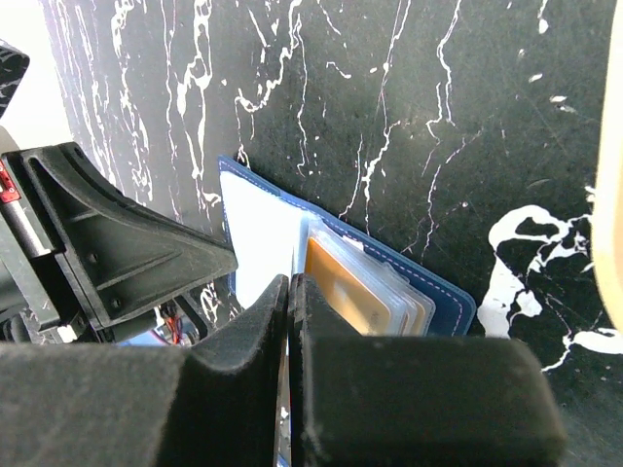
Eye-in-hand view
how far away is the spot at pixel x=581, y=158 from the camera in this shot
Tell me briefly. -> The spot at pixel x=581, y=158 sits about 9.4 cm away.
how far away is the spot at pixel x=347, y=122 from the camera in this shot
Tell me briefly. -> The spot at pixel x=347, y=122 sits about 14.8 cm away.
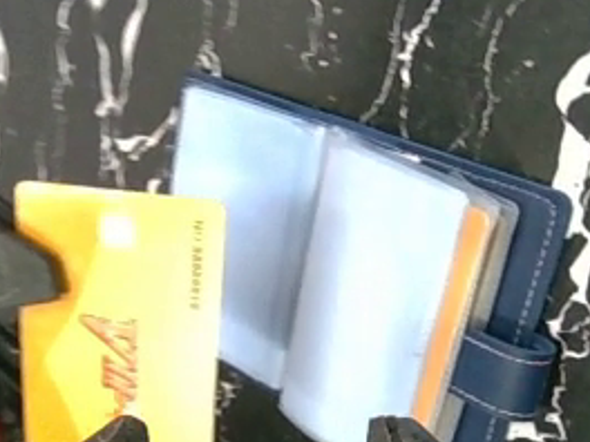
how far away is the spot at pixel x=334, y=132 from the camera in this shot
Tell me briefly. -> The spot at pixel x=334, y=132 sits about 28.0 cm away.
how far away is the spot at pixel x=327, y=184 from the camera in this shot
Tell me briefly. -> The spot at pixel x=327, y=184 sits about 27.6 cm away.
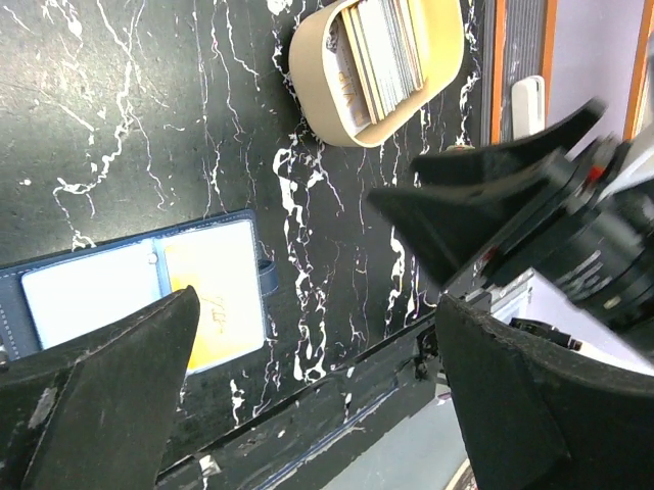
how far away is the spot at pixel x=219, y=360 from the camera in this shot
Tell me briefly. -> The spot at pixel x=219, y=360 sits about 27.5 cm away.
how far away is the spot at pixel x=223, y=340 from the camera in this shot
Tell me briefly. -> The spot at pixel x=223, y=340 sits about 27.4 cm away.
